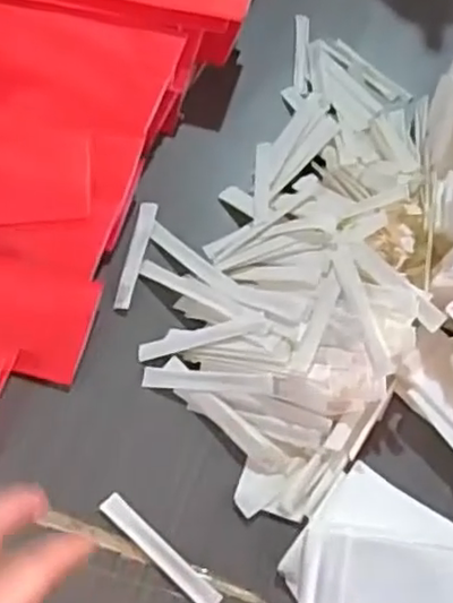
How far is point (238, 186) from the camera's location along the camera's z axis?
1.826 feet

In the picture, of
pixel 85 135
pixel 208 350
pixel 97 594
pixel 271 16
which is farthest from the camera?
pixel 271 16

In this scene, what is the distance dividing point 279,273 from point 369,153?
0.119m

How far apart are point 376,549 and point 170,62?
0.378m

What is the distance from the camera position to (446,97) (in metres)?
0.496

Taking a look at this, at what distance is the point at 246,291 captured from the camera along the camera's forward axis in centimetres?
49.2

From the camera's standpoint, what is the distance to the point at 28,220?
0.530m

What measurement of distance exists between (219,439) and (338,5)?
0.415 meters

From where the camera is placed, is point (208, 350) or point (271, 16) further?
point (271, 16)

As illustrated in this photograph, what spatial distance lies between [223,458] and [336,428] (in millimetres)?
75

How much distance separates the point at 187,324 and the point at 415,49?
0.336 m

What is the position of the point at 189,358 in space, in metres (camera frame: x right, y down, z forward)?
(-0.025, 0.038, 0.491)

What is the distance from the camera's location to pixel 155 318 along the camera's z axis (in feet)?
1.679

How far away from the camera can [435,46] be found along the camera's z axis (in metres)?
0.637

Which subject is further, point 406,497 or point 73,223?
point 73,223

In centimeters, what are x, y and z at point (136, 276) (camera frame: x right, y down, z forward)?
(-6.5, -1.8, 52.6)

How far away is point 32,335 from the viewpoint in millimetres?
502

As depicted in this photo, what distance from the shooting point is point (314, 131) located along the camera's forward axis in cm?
56.6

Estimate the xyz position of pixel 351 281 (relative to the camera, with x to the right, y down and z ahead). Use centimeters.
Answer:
(7.9, -1.3, 45.3)

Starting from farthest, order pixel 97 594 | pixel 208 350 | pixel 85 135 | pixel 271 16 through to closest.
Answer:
1. pixel 271 16
2. pixel 85 135
3. pixel 208 350
4. pixel 97 594

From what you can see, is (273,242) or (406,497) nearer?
(406,497)

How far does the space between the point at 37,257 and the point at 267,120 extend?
0.214 metres

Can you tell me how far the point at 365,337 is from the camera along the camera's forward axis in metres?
0.436
